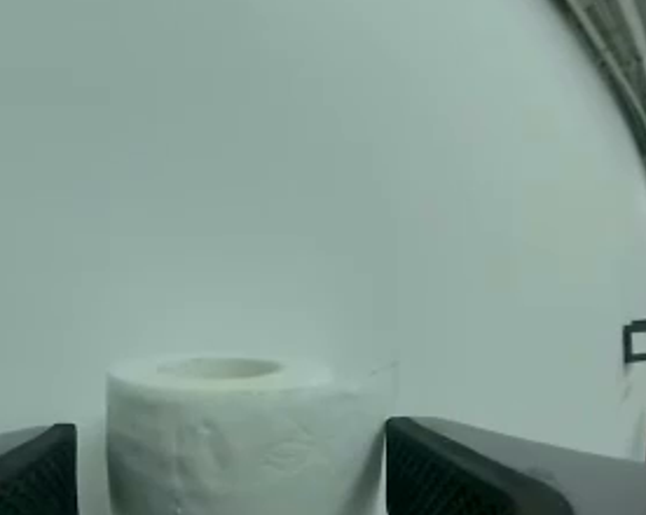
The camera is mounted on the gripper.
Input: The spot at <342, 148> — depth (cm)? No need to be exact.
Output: Roughly 18cm from the viewpoint.
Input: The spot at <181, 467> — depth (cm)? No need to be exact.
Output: Roughly 5cm from the viewpoint.
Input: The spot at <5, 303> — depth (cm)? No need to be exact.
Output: Roughly 8cm from the viewpoint.
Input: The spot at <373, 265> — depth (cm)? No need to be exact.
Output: Roughly 18cm from the viewpoint.
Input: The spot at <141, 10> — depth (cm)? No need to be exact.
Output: Roughly 12cm from the viewpoint.
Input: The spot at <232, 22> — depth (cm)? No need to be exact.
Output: Roughly 15cm from the viewpoint.
